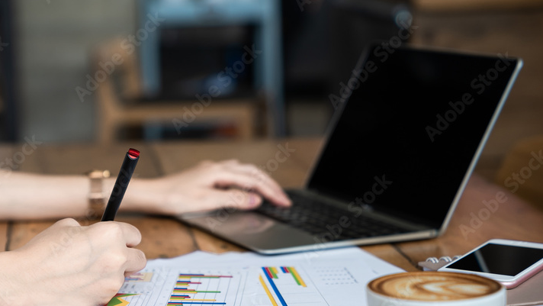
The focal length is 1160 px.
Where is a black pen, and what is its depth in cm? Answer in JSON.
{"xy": [121, 184], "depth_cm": 101.2}
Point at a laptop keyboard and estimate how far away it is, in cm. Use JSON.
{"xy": [326, 219], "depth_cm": 123.7}
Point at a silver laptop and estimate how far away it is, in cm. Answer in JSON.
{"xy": [386, 153], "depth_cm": 129.2}
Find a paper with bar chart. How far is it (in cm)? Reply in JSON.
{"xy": [161, 301], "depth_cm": 100.9}
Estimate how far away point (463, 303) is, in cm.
82.6
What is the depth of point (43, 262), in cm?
99.6
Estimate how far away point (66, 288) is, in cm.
99.1
